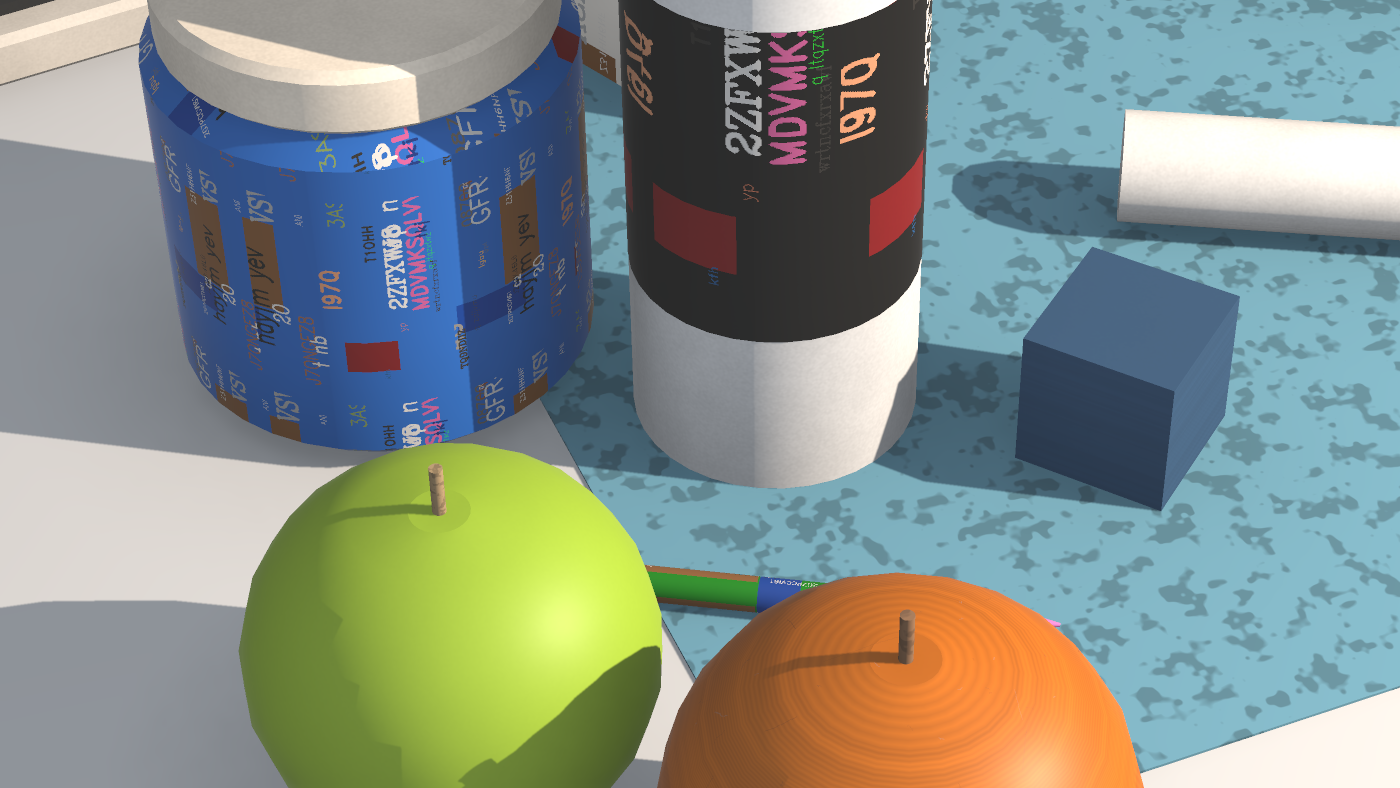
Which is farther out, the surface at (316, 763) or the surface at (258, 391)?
It's the surface at (258, 391).
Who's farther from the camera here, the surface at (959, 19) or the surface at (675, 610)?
That would be the surface at (959, 19).
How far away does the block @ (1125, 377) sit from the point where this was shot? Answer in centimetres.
I'd say 64.8cm.
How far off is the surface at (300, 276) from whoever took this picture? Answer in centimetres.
That's 64.4cm.
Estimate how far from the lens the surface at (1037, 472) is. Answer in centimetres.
67.5cm.
